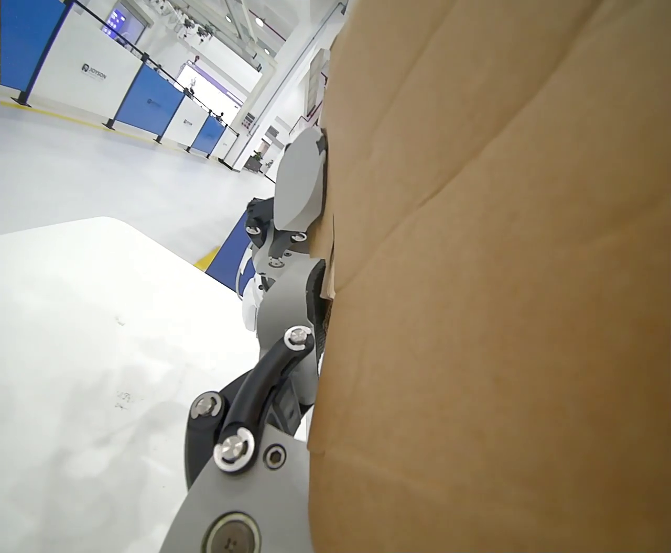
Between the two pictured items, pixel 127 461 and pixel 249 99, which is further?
pixel 249 99

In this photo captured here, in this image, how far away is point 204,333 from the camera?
487 mm

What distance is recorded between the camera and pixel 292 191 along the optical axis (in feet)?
0.467

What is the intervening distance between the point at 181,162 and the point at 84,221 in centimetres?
476.8

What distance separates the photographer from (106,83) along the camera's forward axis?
9.516 feet

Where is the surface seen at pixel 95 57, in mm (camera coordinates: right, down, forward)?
(-2686, -2614, 2557)

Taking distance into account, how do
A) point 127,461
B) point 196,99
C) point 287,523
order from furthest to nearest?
point 196,99 > point 127,461 > point 287,523

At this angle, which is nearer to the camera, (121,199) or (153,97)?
(121,199)

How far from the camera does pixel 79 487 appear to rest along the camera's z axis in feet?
0.674

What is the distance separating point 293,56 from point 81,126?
3.933 metres

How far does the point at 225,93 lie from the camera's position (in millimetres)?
5327

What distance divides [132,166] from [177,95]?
2.284 metres

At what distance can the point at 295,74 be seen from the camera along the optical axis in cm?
482.0

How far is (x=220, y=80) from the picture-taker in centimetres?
521.9

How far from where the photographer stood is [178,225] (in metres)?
2.473

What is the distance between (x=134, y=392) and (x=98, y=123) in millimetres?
4666

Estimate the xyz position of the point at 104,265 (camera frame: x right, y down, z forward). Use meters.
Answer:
(-0.415, -0.033, 0.448)

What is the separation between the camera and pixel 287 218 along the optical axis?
0.466 ft

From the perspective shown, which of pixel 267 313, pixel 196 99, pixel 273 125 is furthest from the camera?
pixel 273 125

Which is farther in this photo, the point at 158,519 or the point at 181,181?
the point at 181,181

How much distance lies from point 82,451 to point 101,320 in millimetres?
196

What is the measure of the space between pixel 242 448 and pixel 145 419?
1.111 ft

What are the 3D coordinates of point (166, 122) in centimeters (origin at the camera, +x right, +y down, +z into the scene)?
(-285.5, -286.6, 429.0)
